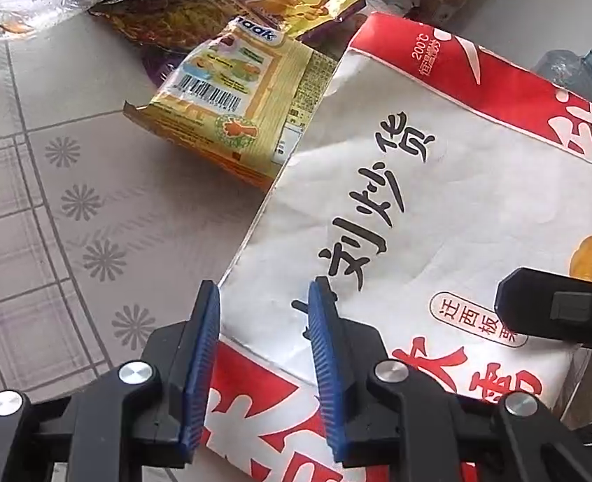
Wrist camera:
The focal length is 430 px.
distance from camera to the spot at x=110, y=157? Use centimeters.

15.6 centimeters

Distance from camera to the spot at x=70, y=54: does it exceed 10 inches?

no

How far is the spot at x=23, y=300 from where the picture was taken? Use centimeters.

11.7 centimeters

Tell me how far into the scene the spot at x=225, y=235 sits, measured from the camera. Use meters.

0.162 meters

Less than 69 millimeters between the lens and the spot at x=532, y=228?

no

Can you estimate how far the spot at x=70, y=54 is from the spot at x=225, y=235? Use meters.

0.117 meters

